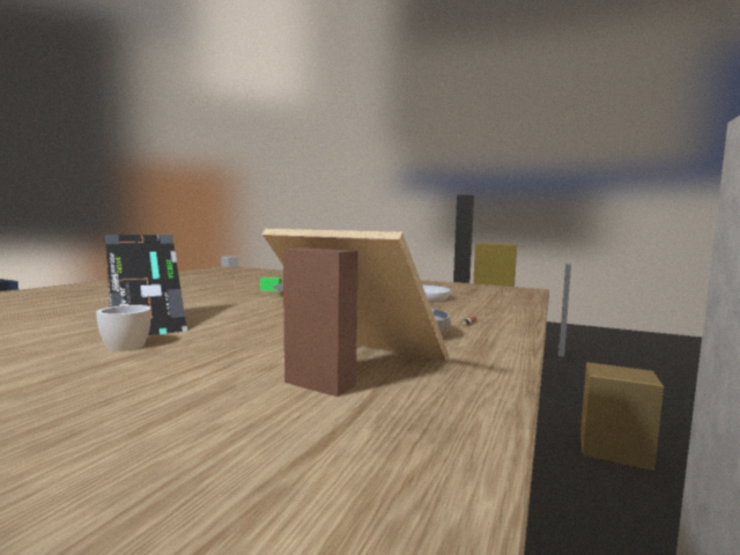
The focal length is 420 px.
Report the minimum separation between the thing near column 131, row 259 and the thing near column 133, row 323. around 24 millimetres
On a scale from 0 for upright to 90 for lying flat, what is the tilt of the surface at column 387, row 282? around 42°
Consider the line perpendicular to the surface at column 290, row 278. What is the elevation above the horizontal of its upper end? around 0°
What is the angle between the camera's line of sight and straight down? around 83°
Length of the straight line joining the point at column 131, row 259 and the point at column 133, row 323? around 171 millimetres
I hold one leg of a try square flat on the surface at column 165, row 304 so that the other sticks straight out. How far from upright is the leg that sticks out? around 52°
